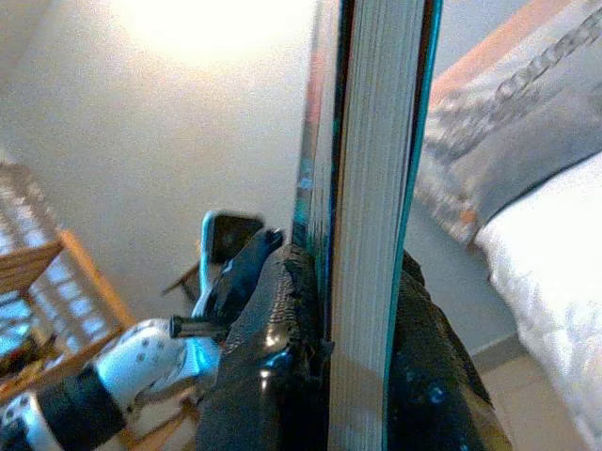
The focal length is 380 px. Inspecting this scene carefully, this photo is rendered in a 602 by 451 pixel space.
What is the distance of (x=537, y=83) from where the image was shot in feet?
3.883

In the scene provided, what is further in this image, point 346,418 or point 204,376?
point 204,376

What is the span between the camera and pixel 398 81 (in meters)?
0.060

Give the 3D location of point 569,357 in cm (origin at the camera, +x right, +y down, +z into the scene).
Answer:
(36.4, 18.5, 51.2)

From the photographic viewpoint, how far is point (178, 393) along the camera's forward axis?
0.306 meters

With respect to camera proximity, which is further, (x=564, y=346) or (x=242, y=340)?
(x=564, y=346)

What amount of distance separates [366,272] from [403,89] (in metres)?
0.030

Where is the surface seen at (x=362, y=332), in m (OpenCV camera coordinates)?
(0.010, 0.018, 0.063)

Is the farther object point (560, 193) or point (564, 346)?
point (560, 193)

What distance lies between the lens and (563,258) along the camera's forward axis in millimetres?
681

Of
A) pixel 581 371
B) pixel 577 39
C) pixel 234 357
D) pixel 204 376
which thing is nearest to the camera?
pixel 234 357

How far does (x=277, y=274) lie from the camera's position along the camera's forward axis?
72 millimetres

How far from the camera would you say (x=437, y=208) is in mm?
1262

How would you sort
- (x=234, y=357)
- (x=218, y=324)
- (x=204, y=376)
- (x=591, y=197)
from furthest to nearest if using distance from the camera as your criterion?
(x=591, y=197), (x=204, y=376), (x=218, y=324), (x=234, y=357)

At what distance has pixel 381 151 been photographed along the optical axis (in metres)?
0.061

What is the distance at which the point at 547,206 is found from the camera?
91.9 centimetres

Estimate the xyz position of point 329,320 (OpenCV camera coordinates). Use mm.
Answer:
(5, 17, 64)

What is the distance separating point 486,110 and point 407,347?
4.604 ft

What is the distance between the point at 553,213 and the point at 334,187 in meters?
0.995

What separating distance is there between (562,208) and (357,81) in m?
0.993

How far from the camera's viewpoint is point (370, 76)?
60 millimetres

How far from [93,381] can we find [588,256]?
0.722m
